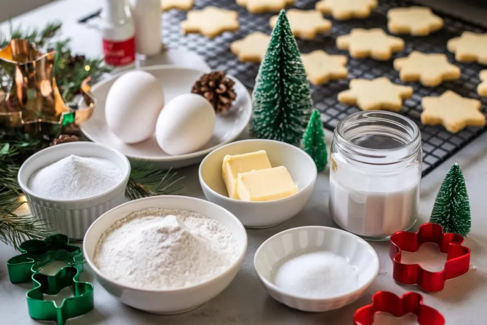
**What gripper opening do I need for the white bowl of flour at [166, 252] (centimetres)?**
Looks like 11 cm.

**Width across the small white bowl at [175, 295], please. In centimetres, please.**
11 cm, roughly.

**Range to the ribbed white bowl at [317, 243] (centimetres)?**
Maybe 68 cm.

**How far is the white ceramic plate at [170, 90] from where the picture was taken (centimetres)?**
I'd say 89 cm.

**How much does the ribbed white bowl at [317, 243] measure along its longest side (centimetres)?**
Looks like 9 cm.

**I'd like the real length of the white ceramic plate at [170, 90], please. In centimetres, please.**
About 15 cm.

